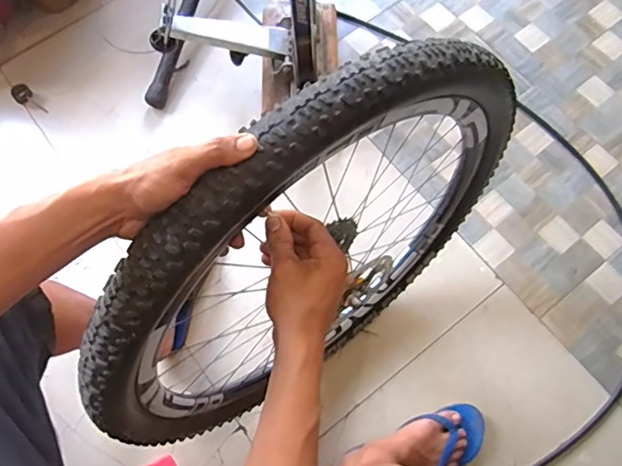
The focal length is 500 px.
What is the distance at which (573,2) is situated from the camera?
128.1 cm

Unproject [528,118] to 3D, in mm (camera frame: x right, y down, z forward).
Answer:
(506, -267, 1178)

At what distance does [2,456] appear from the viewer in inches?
18.85

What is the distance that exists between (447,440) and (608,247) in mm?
533

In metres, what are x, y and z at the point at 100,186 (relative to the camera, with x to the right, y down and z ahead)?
(-0.164, -0.036, 0.391)

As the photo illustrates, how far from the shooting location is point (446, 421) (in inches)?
36.71

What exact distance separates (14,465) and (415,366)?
2.374 feet

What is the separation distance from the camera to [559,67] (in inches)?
48.30

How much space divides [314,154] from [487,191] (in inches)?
31.50

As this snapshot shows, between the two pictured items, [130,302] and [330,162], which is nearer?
[130,302]

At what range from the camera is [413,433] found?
902 mm

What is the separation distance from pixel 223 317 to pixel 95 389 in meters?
0.546

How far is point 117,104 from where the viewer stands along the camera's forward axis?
123.5cm

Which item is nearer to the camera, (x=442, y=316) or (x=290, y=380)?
(x=290, y=380)

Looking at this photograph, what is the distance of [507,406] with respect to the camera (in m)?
0.986

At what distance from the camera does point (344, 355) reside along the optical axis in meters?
1.027

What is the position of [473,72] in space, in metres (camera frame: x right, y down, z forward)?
(0.168, -0.166, 0.524)

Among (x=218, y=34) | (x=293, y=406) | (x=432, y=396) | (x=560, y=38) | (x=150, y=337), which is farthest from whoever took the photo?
(x=560, y=38)

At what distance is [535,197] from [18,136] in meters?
1.225

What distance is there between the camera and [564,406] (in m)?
0.975

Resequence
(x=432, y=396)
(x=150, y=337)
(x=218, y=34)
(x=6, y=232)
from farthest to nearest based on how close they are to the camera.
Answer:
(x=218, y=34)
(x=432, y=396)
(x=150, y=337)
(x=6, y=232)

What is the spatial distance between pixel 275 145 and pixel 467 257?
776mm

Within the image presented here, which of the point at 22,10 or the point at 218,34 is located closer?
the point at 218,34
